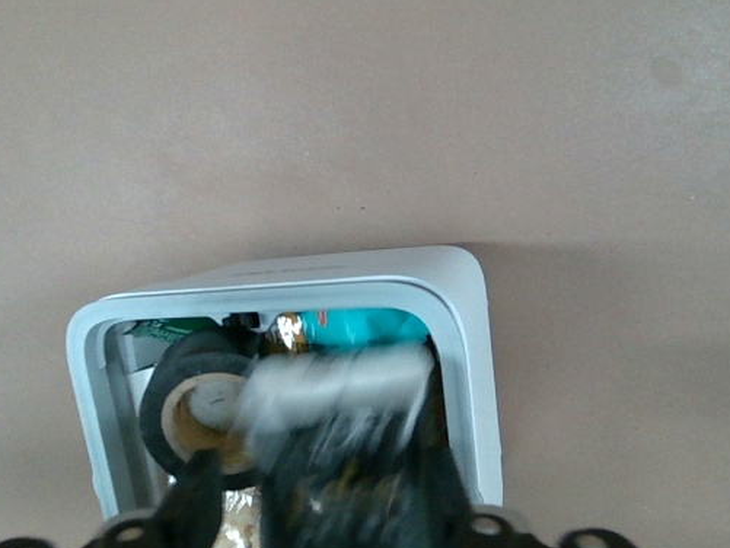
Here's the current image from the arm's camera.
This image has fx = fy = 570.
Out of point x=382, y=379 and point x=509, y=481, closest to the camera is point x=382, y=379.
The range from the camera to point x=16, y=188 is 0.358 m.
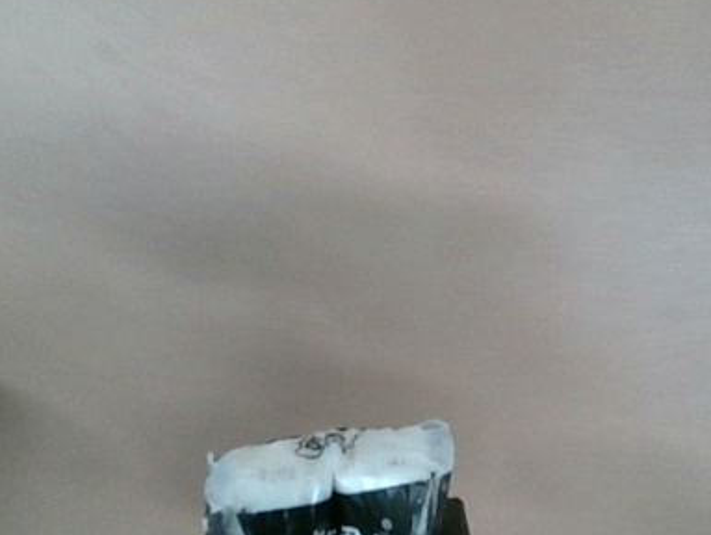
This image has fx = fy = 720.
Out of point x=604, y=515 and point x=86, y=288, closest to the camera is point x=604, y=515.
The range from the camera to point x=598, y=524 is 0.242 m.
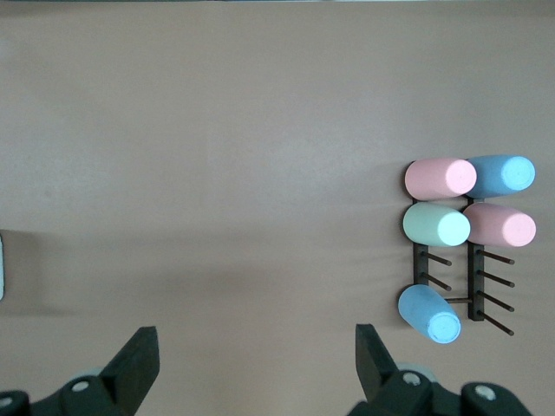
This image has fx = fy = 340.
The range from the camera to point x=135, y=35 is 0.609 m.
